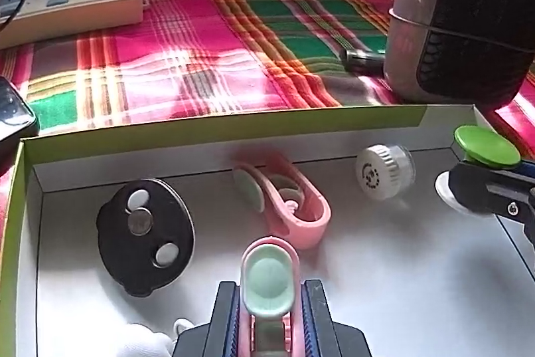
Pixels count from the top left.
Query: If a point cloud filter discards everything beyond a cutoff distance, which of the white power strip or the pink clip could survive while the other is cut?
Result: the pink clip
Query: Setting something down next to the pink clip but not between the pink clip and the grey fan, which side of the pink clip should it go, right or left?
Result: left
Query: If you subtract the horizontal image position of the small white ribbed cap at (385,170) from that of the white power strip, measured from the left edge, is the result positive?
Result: no
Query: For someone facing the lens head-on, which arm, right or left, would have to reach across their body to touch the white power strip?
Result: left
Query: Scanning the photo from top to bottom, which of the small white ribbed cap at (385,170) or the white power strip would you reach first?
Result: the white power strip
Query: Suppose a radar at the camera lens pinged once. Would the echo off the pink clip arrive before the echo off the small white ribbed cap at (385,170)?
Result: yes
